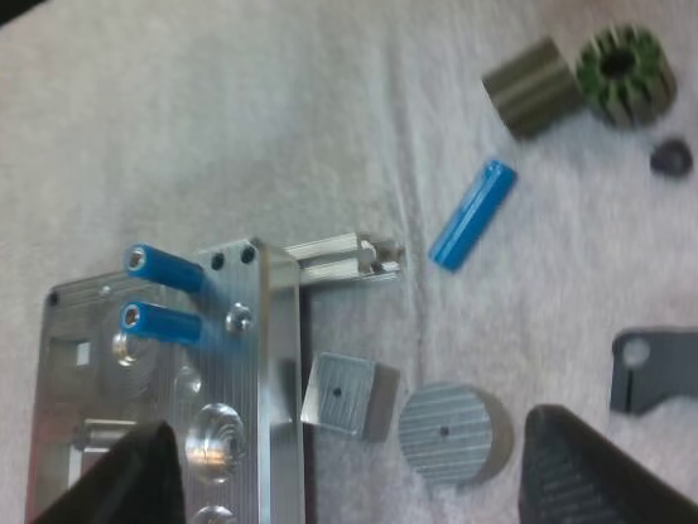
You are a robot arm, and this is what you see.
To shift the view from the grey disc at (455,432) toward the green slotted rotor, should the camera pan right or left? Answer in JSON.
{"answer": "right"}
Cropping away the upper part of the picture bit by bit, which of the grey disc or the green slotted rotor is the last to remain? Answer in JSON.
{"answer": "the grey disc"}
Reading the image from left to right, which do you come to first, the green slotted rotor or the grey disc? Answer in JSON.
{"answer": "the grey disc"}
